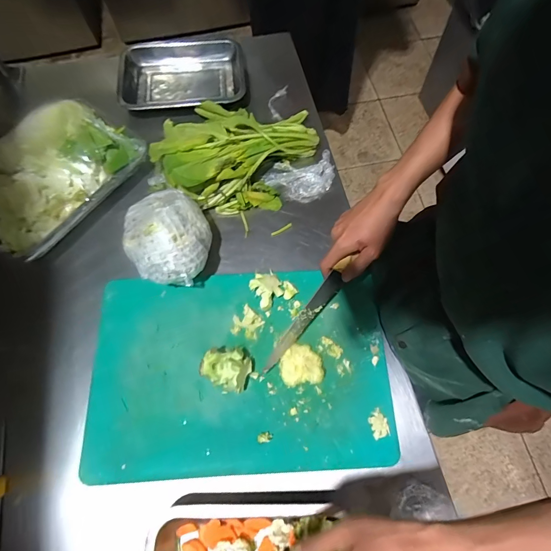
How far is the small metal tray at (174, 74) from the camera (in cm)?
70.6
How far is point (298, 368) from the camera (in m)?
0.485
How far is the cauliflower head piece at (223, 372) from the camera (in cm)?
48.9
